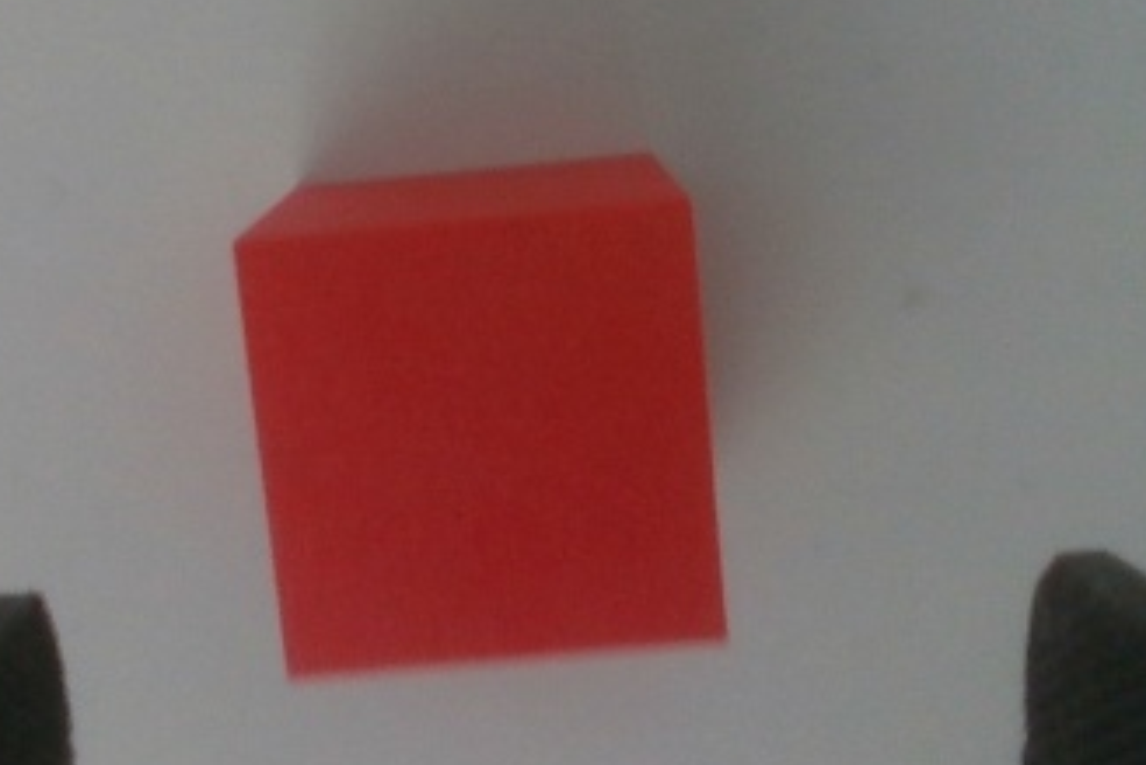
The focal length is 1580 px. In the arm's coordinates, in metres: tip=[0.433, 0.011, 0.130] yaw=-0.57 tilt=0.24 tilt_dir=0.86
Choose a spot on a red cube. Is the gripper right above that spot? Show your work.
Red cube: pixel (473, 305)
Spot straight below the gripper: (532, 532)
Error right in the picture ≈ -0.006 m
Error up in the picture ≈ 0.024 m
Picture right, in the arm's axes = (cos(yaw), sin(yaw)) = (cos(-0.57), sin(-0.57)) = (0.842, -0.540)
Picture up, in the arm's axes = (-sin(yaw), cos(yaw)) = (0.540, 0.842)
Move = error right · picture right + error up · picture up = -0.006 · (0.842, -0.540) + 0.024 · (0.540, 0.842) = (0.008, 0.023) m
Target = tip + move = (0.433, 0.011) + (0.008, 0.023) = (0.441, 0.034) m
Length of the move = √(0.008² + 0.023²) = 0.024 m
Lined up (within 0.02 m)? 0.024 ≥ 0.02, so no
